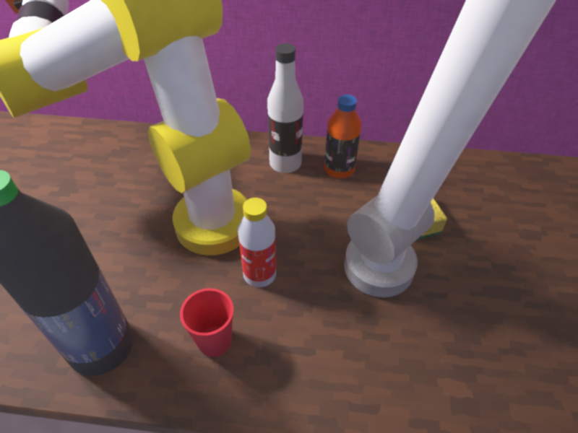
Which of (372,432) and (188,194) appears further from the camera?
(188,194)

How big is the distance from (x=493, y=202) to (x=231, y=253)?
462 millimetres

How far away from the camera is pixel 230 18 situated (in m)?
1.08

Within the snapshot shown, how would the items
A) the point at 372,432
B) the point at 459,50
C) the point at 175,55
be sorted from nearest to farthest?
the point at 459,50, the point at 175,55, the point at 372,432

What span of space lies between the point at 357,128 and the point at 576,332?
1.445 feet

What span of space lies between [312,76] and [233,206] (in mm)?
574

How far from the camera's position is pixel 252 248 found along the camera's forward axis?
2.042 feet

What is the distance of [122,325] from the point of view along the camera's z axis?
593 mm

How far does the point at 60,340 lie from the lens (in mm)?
526

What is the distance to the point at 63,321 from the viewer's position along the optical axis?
498 mm

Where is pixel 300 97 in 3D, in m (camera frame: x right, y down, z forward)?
(0.018, -0.194, 0.757)

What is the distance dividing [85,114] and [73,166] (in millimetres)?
561

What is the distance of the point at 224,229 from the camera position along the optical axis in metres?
0.72

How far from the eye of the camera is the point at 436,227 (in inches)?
29.30

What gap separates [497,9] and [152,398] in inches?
22.05

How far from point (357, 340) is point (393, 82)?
74.3 centimetres

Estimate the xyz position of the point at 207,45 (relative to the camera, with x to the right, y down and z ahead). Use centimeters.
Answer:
(-20.0, -42.2, 114.0)

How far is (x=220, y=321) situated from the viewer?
2.087ft

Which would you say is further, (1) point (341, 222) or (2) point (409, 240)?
(1) point (341, 222)

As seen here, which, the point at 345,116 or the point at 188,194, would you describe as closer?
the point at 188,194

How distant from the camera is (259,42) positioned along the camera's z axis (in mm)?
1119

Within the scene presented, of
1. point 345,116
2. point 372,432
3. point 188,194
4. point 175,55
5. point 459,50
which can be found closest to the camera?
point 459,50

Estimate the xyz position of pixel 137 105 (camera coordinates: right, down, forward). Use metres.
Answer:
(-0.426, -0.314, 1.304)
